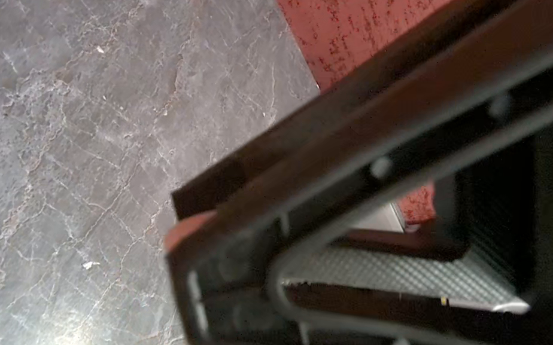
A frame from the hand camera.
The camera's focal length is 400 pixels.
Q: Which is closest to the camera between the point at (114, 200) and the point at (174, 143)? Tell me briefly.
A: Closer: the point at (114, 200)
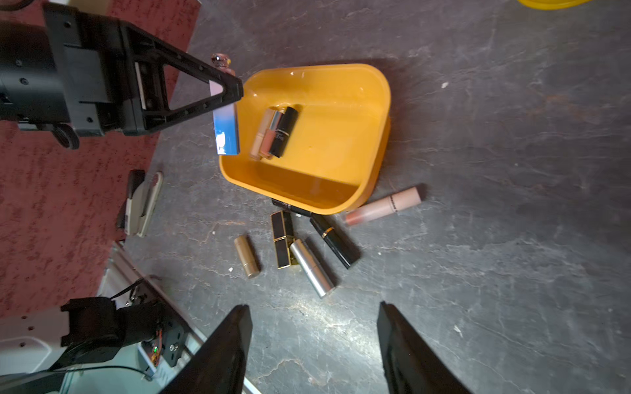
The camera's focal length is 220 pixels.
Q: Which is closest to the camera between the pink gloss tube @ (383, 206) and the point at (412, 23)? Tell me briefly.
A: Closer: the pink gloss tube @ (383, 206)
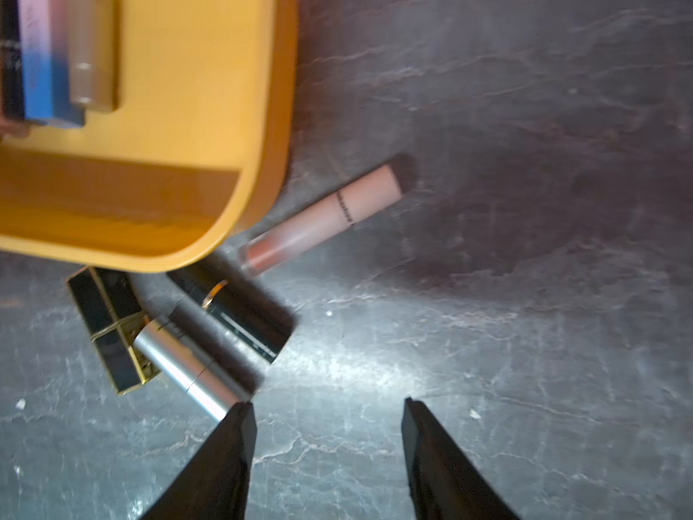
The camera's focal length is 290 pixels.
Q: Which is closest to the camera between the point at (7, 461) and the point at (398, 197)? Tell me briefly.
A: Closer: the point at (398, 197)
